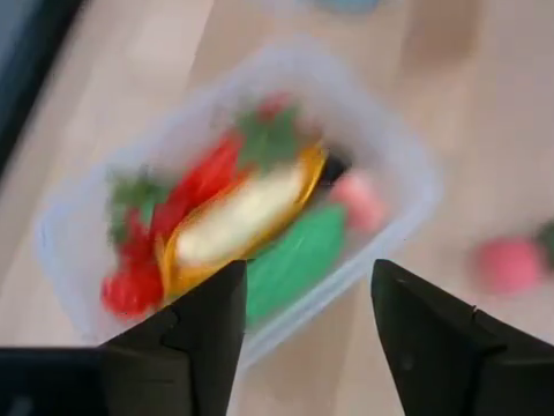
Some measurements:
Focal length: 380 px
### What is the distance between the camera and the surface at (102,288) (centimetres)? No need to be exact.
17 cm

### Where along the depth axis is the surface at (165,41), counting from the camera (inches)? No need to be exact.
10 in

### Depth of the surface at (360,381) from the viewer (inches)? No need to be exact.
8 in

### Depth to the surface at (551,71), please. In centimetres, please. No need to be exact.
23 cm

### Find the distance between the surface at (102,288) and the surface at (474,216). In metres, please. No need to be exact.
0.20 m

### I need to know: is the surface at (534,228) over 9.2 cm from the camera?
Yes

